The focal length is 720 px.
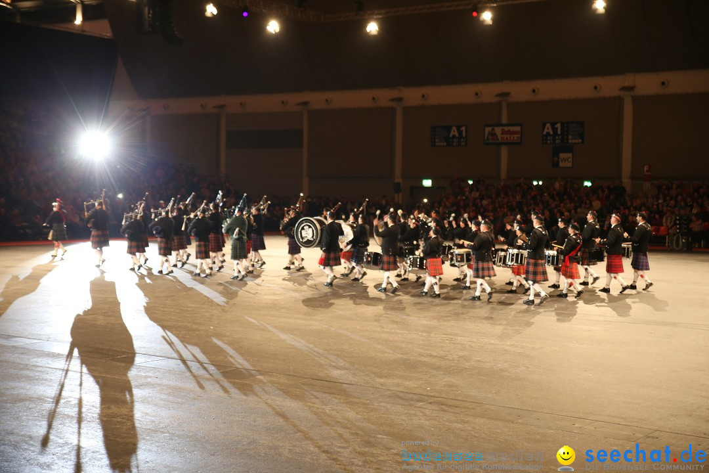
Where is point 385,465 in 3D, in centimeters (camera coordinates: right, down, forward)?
(23, 173, 548)

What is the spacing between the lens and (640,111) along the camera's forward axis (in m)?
29.8

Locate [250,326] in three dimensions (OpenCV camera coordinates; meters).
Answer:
(-1.59, 1.37, 11.09)

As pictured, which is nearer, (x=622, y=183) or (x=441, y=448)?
(x=441, y=448)

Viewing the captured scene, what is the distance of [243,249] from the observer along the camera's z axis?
1647 centimetres

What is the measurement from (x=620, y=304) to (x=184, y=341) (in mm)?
8101

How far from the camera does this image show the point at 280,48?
3400 centimetres

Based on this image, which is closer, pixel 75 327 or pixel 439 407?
pixel 439 407

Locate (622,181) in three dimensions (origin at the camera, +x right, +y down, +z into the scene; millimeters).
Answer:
(11065, -2267, 29969)

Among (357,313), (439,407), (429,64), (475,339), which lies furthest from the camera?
(429,64)

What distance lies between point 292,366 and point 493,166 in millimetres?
25536

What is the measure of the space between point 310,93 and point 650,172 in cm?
1629

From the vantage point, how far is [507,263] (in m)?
15.1

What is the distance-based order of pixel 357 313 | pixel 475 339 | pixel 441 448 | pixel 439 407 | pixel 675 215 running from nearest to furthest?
pixel 441 448 < pixel 439 407 < pixel 475 339 < pixel 357 313 < pixel 675 215

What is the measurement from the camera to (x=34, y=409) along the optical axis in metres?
6.73

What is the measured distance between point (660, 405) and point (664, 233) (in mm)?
20251

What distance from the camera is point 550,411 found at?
6848mm

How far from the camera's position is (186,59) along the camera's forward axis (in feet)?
119

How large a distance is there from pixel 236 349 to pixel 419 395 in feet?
9.90

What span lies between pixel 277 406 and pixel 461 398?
185 centimetres

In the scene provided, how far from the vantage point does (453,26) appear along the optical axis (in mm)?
30438

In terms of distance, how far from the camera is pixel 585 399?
7266 mm

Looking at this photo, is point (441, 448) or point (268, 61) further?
point (268, 61)
